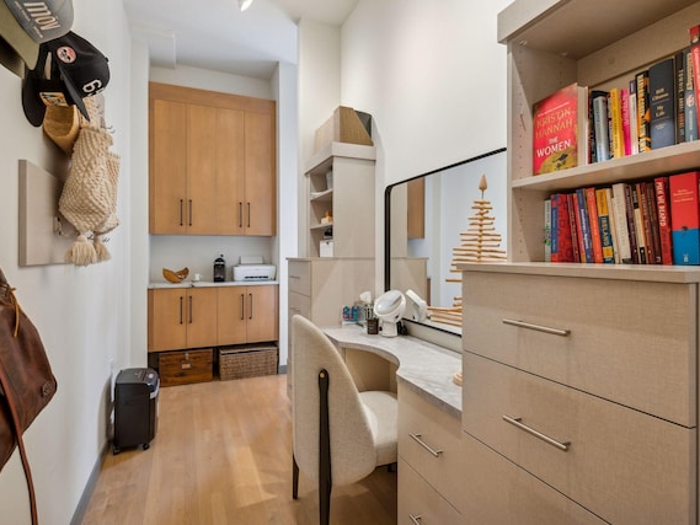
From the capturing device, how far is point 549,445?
3.11ft

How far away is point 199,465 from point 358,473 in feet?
4.23

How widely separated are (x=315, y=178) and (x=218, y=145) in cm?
147

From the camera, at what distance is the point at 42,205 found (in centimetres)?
143

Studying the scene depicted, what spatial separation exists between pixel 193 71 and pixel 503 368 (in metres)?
4.68

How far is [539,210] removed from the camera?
128 cm

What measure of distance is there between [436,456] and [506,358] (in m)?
0.53

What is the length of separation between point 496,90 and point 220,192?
128 inches

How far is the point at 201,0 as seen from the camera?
329 centimetres

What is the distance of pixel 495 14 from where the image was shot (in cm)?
175

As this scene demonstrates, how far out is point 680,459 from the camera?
27.6 inches

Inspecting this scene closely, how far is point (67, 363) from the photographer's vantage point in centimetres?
174

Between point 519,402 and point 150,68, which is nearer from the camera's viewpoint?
point 519,402

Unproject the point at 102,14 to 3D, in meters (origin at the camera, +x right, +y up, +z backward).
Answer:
(-1.45, 1.46, -2.44)

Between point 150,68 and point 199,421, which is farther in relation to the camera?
point 150,68

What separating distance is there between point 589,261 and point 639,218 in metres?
0.16

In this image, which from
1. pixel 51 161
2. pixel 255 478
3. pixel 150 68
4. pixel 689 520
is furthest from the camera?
pixel 150 68

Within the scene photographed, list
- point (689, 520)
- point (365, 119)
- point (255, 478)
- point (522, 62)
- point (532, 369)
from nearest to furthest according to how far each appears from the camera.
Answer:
point (689, 520) → point (532, 369) → point (522, 62) → point (255, 478) → point (365, 119)

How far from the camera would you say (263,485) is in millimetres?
2224

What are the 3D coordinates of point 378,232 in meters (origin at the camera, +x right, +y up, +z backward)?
(0.20, 0.21, -2.89)

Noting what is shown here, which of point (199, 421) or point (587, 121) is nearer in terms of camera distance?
point (587, 121)

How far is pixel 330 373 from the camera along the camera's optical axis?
158 cm

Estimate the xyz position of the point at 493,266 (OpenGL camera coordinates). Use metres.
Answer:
(0.39, -0.01, -1.10)
